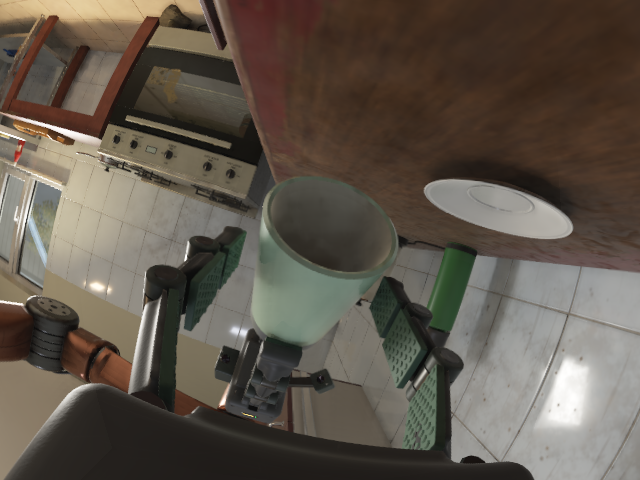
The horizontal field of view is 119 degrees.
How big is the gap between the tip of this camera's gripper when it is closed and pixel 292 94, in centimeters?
14.0

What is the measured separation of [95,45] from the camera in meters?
1.640

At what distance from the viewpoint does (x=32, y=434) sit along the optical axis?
1.006 meters

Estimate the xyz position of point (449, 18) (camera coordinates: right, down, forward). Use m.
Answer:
(0.051, -0.086, 0.091)

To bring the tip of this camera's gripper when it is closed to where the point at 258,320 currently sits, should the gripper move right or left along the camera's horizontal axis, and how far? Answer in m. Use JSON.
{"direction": "left", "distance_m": 0.033}

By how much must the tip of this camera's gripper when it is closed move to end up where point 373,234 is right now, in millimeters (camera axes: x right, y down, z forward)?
(36, -27, 3)

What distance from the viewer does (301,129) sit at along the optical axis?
0.283 metres

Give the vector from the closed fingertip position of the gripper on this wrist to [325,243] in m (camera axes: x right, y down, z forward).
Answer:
(0.009, -0.022, 0.031)

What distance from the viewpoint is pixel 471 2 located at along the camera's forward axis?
0.078m

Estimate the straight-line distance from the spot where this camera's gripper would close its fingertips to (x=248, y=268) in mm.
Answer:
1797

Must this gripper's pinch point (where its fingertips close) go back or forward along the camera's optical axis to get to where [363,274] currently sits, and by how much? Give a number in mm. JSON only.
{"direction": "back", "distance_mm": 39}

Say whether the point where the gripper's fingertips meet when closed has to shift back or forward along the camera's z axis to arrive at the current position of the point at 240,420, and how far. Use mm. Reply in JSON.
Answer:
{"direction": "back", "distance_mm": 121}

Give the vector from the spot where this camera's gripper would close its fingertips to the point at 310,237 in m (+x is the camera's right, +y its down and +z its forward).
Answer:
(0.000, -0.026, 0.030)

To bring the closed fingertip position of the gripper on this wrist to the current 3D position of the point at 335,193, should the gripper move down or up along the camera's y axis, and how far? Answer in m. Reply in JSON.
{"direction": "up", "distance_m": 0.051}

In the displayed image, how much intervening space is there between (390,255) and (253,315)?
10.1 centimetres

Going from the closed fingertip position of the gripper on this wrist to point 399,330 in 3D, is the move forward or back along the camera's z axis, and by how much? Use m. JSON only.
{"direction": "back", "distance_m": 0.029}

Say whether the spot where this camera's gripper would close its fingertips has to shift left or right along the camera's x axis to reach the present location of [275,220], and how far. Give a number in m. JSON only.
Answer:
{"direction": "left", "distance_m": 0.019}

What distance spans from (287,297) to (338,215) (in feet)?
0.208

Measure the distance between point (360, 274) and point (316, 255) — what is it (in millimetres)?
81

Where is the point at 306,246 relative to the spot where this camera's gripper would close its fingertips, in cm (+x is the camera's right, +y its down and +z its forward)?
(-0.3, -2.0, 3.5)
